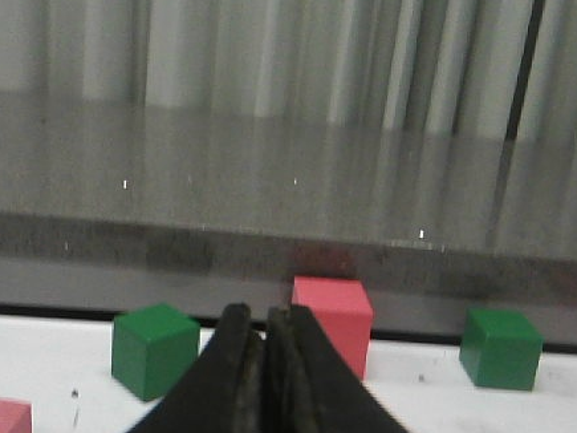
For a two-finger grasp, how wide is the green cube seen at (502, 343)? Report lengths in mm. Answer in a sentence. To fit around the green cube seen at (502, 343), the fingers should spread 63 millimeters.
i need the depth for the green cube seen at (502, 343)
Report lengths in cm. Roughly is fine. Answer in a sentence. The z-distance from the camera to the green cube seen at (502, 343) is 53 centimeters.
